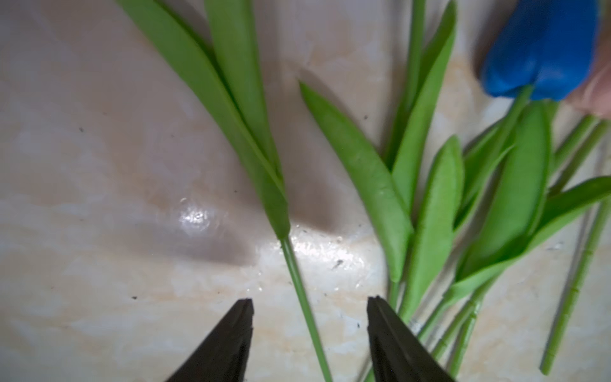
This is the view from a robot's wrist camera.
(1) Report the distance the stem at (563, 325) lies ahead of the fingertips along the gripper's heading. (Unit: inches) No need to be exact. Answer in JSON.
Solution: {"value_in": 2}
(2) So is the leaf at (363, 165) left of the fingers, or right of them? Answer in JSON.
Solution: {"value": "right"}
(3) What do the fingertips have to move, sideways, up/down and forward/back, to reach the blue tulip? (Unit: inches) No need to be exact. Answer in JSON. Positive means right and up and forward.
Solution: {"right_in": 4, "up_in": 4, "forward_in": 1}
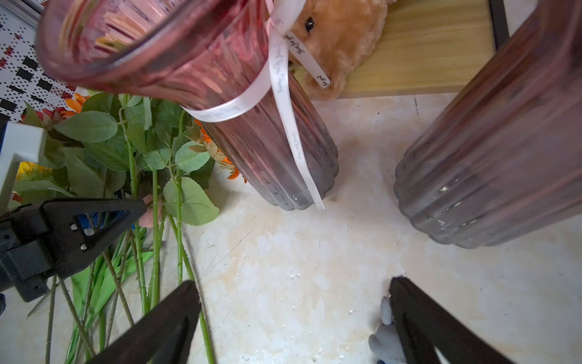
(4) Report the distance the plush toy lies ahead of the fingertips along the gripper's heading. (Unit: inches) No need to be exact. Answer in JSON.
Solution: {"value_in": 7}
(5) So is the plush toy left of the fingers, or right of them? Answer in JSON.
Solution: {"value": "right"}
